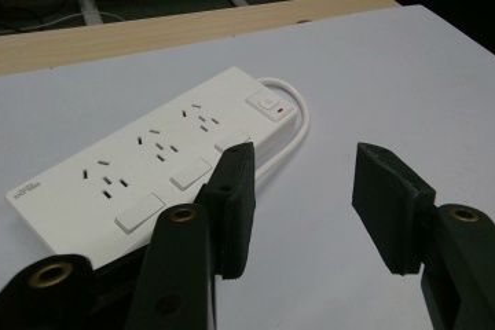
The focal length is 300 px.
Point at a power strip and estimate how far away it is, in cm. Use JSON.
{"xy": [91, 204], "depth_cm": 19.4}
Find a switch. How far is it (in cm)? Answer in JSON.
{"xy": [135, 216], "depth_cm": 19.2}
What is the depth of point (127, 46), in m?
0.36
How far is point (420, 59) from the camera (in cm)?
43.1
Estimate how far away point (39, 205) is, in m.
0.19
